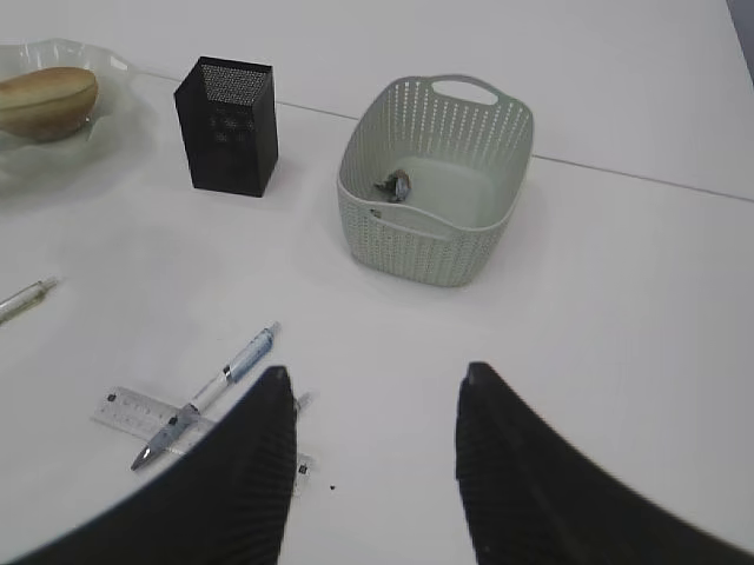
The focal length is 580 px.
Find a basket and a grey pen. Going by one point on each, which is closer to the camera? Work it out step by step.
Basket: pixel (462, 150), depth ~ 62.9 cm
Grey pen: pixel (242, 364), depth ~ 45.1 cm
Depths: 45.1 < 62.9
Closer to the camera: grey pen
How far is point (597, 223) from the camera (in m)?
0.598
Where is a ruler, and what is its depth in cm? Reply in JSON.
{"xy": [132, 412], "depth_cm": 41.6}
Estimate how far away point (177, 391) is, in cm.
44.1
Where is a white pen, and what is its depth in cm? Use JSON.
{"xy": [30, 297], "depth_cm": 48.2}
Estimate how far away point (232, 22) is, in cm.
82.8
